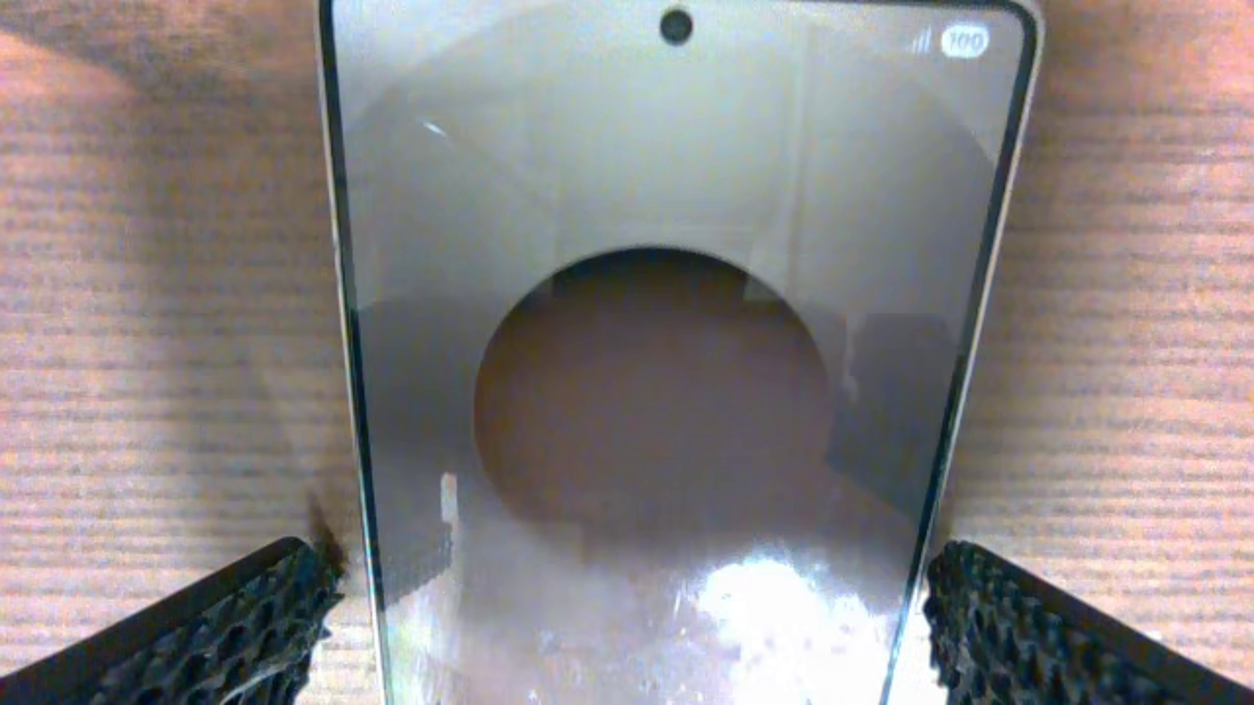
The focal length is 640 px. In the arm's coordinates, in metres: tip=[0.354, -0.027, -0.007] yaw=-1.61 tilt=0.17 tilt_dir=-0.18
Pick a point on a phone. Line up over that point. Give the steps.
Phone: pixel (673, 192)
Spot straight below the gripper: (626, 578)
Offset right in the picture ≈ 0.005 m
Offset up in the picture ≈ 0.056 m
Picture right, in the arm's axes = (cos(yaw), sin(yaw)) = (cos(-1.61), sin(-1.61)) = (-0.039, -0.999)
Picture up, in the arm's axes = (-sin(yaw), cos(yaw)) = (0.999, -0.039)
Move = offset right × picture right + offset up × picture up = 0.005 × (-0.039, -0.999) + 0.056 × (0.999, -0.039) = (0.056, -0.007) m
Goal = tip + move = (0.354, -0.027) + (0.056, -0.007) = (0.410, -0.034) m
Distance to move = √(0.056² + (-0.007)²) = 0.056 m
Lined up before moving (within 0.02 m)? 0.056 ≥ 0.02, so no
